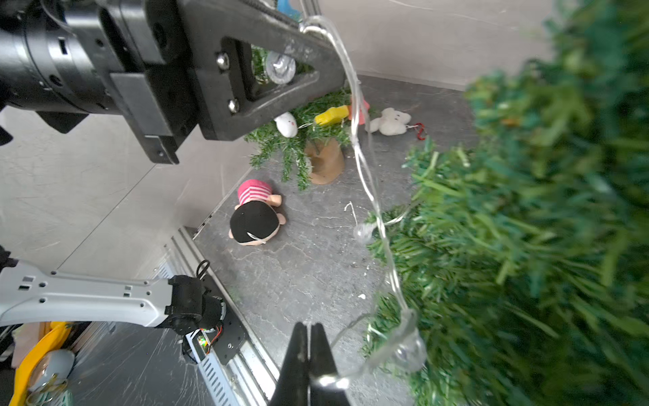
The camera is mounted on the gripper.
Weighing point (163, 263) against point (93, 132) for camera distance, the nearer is point (93, 132).
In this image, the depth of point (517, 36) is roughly 17.2 inches.
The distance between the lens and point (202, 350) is 19.1 inches.
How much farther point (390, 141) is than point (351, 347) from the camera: 6.7 inches.
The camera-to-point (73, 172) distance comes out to 19.4 inches.
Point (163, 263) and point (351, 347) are 22.6 inches apart.
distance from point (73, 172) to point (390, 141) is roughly 28.3 inches
